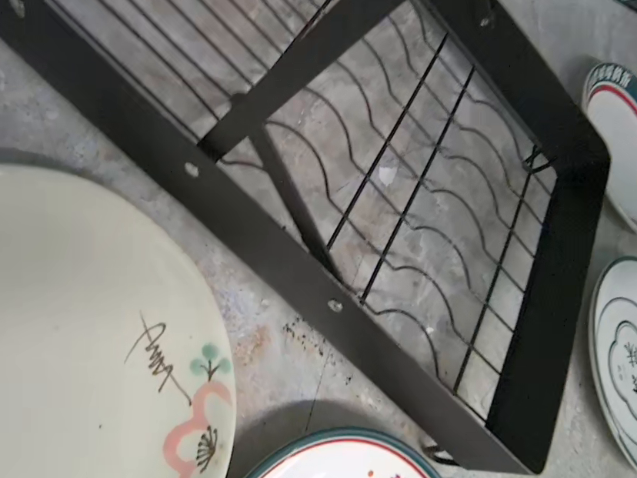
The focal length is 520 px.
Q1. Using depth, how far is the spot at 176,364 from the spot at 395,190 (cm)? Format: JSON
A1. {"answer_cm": 20.0}

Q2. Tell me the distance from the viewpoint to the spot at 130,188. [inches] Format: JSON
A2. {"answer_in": 11.1}

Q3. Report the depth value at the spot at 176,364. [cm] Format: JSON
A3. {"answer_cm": 26.4}

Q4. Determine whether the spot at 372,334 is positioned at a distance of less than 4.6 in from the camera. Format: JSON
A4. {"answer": false}

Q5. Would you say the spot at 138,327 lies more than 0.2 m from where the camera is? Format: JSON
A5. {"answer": true}

